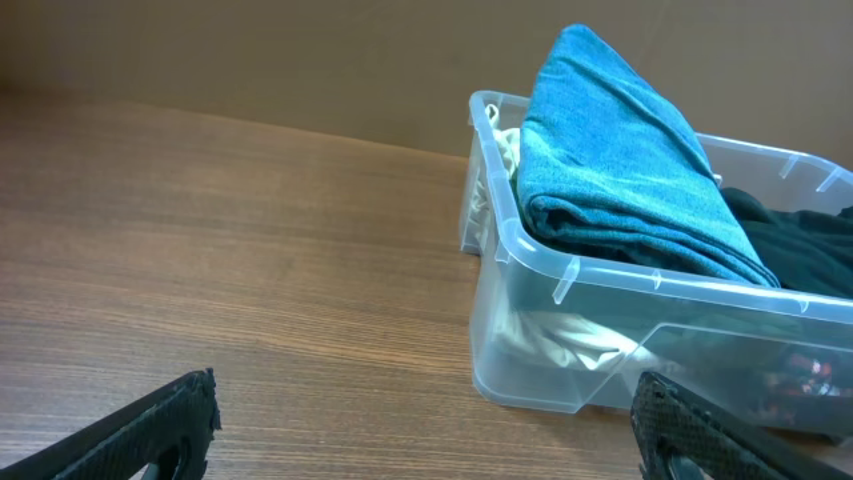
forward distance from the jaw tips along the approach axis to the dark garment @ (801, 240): 24 cm
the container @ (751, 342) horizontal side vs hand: right
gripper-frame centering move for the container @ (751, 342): 18 cm right and 9 cm down
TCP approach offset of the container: 12 cm
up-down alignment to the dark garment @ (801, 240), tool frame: 8 cm down
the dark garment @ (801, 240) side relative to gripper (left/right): right
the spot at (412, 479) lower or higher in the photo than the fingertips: lower
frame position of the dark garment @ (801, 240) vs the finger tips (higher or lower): higher
